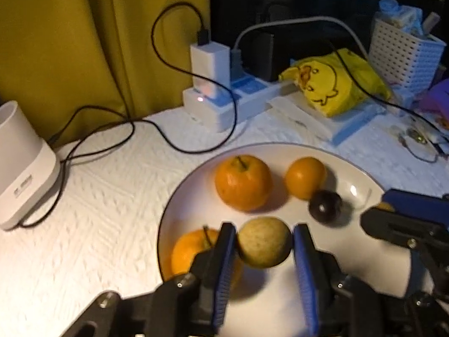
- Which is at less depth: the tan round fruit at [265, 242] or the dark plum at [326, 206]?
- The tan round fruit.
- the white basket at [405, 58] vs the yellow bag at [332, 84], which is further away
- The white basket.
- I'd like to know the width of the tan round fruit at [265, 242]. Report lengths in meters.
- 0.024 m.
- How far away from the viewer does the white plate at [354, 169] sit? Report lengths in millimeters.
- 218 mm.
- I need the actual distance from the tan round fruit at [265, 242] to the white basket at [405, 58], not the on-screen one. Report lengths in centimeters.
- 36.0 cm.
